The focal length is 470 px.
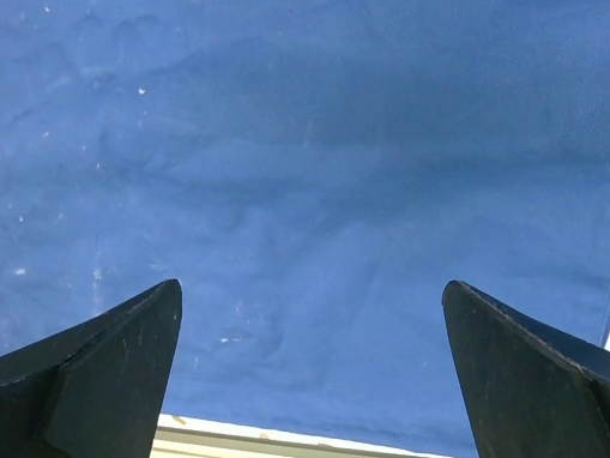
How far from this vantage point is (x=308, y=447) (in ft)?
1.19

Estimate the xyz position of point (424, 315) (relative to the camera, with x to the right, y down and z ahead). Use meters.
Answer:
(0.065, 0.047, 0.253)

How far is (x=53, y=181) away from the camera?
245mm

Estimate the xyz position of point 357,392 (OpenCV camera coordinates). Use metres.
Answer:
(0.033, 0.103, 0.295)

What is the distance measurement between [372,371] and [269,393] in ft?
0.25

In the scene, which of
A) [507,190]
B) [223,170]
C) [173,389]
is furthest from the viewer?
[173,389]

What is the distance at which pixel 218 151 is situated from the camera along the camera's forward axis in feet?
0.70

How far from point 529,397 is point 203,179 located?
6.87 inches

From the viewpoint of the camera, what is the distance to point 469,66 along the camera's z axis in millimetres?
174

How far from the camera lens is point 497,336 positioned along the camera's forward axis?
10.4 centimetres

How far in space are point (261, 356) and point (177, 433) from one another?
0.15 metres

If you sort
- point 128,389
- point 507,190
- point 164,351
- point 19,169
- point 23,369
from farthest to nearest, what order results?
point 19,169, point 507,190, point 164,351, point 128,389, point 23,369

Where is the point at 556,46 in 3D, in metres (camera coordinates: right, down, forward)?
(0.090, -0.065, 0.165)

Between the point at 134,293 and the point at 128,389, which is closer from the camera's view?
the point at 128,389

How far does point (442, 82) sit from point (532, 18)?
0.119ft

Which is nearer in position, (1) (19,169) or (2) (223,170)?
(2) (223,170)

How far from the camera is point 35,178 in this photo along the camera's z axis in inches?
9.67

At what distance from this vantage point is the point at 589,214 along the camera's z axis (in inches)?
7.78

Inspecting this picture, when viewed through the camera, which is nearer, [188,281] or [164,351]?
[164,351]

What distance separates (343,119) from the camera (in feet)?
0.64

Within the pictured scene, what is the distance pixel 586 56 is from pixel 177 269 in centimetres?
22.1

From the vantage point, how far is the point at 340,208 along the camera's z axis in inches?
8.72

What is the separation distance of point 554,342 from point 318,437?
291 millimetres
